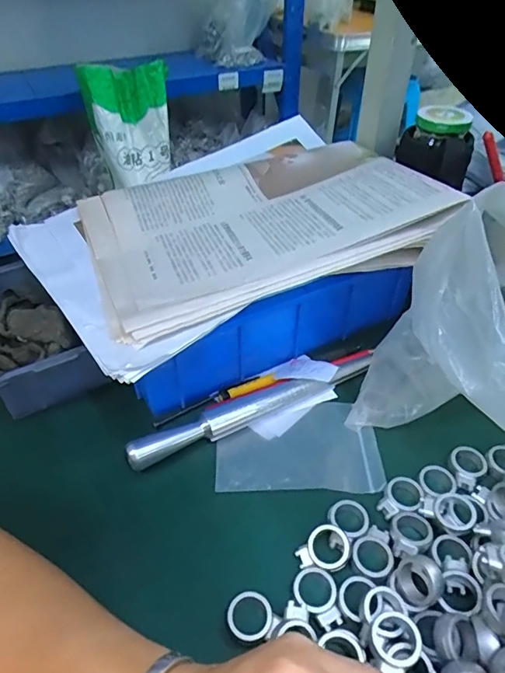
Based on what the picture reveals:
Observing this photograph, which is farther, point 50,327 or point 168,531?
point 50,327

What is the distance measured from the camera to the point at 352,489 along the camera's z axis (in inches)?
13.28

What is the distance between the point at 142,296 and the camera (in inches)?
13.02

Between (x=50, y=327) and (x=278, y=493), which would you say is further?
(x=50, y=327)

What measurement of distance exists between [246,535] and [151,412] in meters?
0.127

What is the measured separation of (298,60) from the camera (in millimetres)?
1648

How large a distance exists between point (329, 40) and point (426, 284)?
1457 mm

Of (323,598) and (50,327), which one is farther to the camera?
(50,327)

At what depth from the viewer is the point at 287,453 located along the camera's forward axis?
0.359 m

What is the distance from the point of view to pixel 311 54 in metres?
1.660

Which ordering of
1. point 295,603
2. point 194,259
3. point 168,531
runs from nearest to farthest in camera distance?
1. point 295,603
2. point 168,531
3. point 194,259

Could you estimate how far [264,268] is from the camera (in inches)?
13.47

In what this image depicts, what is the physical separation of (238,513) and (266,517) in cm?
1.9

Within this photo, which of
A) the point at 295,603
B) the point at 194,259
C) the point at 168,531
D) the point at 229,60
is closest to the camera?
the point at 295,603

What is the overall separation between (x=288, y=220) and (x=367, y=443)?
7.50 inches

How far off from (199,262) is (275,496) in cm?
18.0

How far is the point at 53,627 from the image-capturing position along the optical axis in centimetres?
21.9

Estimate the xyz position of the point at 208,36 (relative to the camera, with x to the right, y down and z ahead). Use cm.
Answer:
(-14.9, -101.7, 159.5)

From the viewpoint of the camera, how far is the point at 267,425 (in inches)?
14.81

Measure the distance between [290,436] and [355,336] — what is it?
0.415 feet

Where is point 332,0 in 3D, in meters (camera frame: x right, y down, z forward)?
(0.250, -1.056, 1.480)

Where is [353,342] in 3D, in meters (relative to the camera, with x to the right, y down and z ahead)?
(0.095, 0.005, 0.440)

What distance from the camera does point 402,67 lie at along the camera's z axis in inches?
16.56
